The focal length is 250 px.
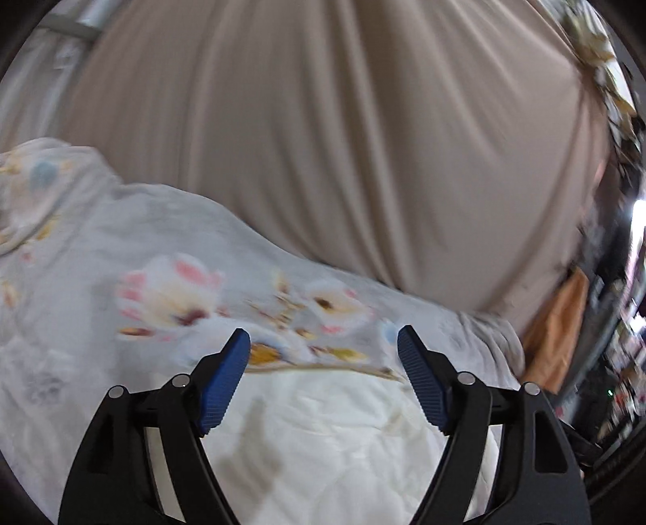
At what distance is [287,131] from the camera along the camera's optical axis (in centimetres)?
41.1

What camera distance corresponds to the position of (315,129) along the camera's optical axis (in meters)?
0.411

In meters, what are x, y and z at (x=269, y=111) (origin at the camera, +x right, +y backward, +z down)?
(-0.096, -0.386, -0.276)

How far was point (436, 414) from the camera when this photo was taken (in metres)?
0.067

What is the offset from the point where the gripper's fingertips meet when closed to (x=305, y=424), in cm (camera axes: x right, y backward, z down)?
(-1.9, -10.8, 14.6)

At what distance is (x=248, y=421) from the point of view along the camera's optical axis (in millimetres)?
214

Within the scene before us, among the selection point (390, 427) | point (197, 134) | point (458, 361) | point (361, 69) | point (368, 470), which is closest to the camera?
point (368, 470)

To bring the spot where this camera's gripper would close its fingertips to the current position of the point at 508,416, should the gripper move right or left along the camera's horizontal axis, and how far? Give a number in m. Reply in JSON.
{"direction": "right", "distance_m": 0.063}

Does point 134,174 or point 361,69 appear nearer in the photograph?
point 361,69

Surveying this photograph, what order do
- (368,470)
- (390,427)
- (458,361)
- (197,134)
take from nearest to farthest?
(368,470), (390,427), (197,134), (458,361)

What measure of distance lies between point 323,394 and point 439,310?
552 mm

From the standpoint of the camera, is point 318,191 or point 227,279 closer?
point 227,279

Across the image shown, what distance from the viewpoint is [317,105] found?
382mm

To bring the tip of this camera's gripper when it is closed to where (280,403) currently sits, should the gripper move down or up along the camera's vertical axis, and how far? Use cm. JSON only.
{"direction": "down", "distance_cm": 12.6}

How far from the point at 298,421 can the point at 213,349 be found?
15.1 centimetres

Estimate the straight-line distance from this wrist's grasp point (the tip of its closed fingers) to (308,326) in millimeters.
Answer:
308

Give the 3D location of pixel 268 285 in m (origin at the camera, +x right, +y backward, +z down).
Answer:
(-0.103, -0.474, 0.042)

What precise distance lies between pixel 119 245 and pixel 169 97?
29.5 cm

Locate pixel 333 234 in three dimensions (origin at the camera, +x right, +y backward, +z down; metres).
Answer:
(0.026, -0.550, -0.064)

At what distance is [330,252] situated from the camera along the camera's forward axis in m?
0.583

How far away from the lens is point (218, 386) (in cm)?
7.3

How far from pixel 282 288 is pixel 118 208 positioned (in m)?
0.373

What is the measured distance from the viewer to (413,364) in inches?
3.61

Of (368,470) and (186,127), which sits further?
(186,127)

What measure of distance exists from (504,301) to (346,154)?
0.703m

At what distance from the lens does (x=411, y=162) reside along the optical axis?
17.51 inches

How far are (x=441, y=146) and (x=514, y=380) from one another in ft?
2.534
